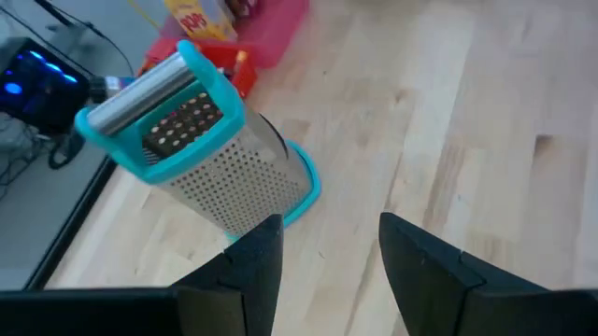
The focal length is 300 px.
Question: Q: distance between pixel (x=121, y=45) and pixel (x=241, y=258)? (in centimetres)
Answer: Approximately 289.5 centimetres

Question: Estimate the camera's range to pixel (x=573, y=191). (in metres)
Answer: Approximately 0.314 metres

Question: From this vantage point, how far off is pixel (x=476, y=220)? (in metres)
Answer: Approximately 0.333 metres

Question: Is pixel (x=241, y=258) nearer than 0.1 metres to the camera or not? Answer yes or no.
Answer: Yes

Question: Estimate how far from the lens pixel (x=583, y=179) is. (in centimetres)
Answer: Approximately 31.6 centimetres

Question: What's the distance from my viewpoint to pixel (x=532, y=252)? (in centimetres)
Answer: Approximately 30.4 centimetres

